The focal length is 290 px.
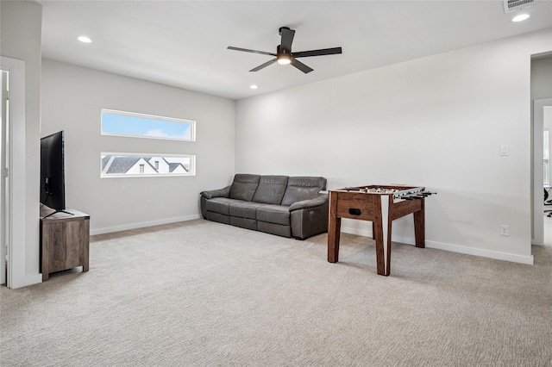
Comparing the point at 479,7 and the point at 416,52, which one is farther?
the point at 416,52

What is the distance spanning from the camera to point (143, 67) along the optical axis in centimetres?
445

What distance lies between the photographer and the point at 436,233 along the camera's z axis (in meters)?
3.93

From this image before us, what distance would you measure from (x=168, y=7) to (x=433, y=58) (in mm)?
3404

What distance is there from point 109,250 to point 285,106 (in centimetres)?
394

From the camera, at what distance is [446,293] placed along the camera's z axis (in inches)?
96.8

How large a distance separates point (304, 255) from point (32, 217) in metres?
2.83

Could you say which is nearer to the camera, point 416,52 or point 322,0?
point 322,0

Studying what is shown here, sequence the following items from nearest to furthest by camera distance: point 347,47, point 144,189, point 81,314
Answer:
1. point 81,314
2. point 347,47
3. point 144,189

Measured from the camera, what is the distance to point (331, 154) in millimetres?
5062

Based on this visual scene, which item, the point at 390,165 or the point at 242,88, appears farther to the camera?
the point at 242,88

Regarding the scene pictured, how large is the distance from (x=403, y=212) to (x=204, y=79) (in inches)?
154

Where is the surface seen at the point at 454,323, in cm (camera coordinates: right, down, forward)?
(123, 97, 197)

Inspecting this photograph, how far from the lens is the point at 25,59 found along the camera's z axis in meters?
2.56

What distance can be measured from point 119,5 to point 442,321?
383 cm

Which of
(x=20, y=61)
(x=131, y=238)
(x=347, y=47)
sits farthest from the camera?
(x=131, y=238)

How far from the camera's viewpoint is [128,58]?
13.3 ft

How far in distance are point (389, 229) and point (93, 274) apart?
3.04m

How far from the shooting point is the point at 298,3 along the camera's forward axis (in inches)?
105

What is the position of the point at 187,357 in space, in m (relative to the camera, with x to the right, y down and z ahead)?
(-0.50, 0.98, 1.61)

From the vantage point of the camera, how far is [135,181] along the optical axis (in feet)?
16.7

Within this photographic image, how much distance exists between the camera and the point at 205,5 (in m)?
2.72

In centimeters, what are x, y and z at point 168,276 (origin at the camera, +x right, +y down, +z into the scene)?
(-106, 92, 282)
